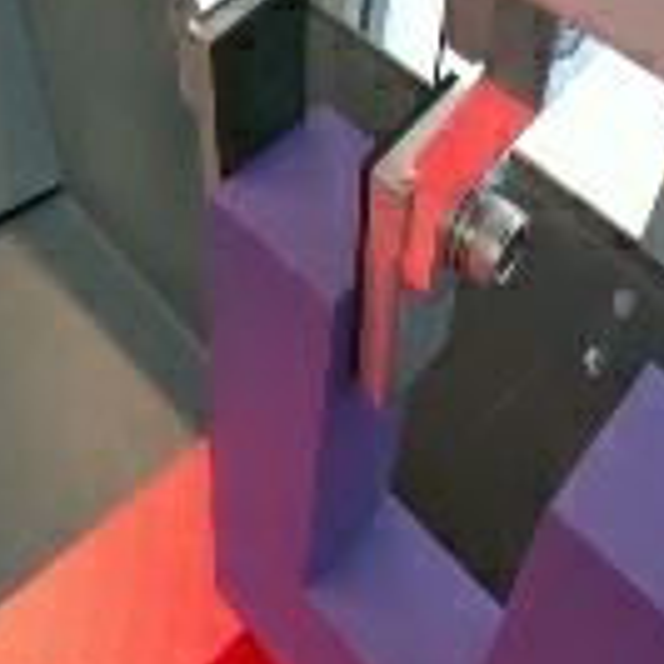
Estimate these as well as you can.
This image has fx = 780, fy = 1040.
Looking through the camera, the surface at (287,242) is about 134 millimetres away.
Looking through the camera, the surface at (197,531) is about 299 millimetres away.
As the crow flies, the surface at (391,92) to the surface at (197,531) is 159 millimetres.
